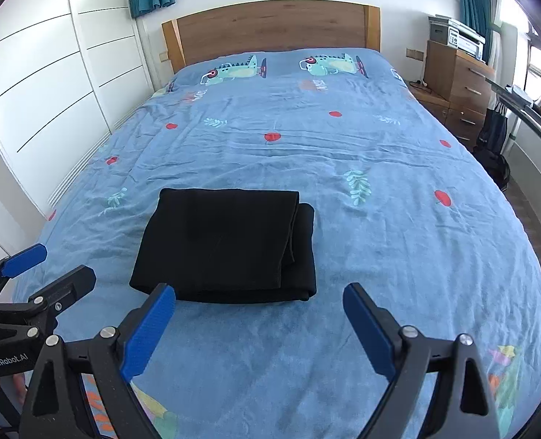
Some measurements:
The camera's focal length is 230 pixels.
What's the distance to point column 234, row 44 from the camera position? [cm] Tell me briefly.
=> The distance from the camera to point column 234, row 44 is 116 cm.
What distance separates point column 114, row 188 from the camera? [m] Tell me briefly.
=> The distance from the camera to point column 114, row 188 is 0.45 m.
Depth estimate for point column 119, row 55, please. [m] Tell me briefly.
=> From the viewpoint of this photo, point column 119, row 55 is 0.94 m away.
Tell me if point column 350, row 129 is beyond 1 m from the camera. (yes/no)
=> No.
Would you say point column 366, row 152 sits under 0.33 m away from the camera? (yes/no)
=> No.
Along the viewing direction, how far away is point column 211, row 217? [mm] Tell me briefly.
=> Seen from the camera, point column 211, row 217 lies at a depth of 297 mm.
